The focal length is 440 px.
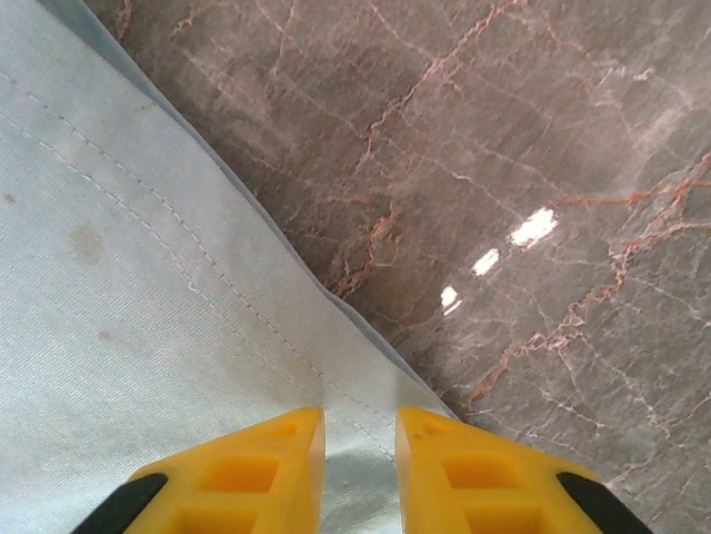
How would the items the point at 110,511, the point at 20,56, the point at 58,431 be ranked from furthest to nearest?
1. the point at 58,431
2. the point at 20,56
3. the point at 110,511

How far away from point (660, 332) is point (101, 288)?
13.4 cm

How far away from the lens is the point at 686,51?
0.088 metres

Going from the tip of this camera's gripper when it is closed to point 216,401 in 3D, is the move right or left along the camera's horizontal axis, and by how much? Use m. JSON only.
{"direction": "left", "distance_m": 0.035}

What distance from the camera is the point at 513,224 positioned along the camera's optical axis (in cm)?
9.9

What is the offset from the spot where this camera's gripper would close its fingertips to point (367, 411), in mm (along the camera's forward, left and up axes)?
(13, -1, -1)

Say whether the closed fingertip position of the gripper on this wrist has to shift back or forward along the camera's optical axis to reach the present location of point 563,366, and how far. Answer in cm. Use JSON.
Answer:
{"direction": "forward", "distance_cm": 1.9}

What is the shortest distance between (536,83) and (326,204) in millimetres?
50

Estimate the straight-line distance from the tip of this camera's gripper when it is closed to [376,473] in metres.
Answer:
0.027

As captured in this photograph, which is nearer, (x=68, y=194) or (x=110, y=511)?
(x=110, y=511)

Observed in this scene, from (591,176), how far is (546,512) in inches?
2.78

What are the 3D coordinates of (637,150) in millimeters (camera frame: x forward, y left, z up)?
(94, -61, 25)

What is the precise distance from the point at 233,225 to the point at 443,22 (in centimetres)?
5.8

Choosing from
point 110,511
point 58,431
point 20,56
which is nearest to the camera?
point 110,511

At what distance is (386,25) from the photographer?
0.276 ft

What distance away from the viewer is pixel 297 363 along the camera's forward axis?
0.100 metres

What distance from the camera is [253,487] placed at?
0.072 metres

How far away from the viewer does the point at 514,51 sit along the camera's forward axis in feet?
0.284

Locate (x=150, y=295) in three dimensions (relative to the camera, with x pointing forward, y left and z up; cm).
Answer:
(9.4, 4.5, -0.7)

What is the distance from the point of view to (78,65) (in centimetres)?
8.0

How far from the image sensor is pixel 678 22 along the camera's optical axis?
86 millimetres

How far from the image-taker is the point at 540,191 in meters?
0.096

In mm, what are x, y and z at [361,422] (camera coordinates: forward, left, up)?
(107, 0, -39)

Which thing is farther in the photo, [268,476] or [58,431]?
[58,431]

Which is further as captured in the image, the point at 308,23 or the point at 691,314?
the point at 691,314
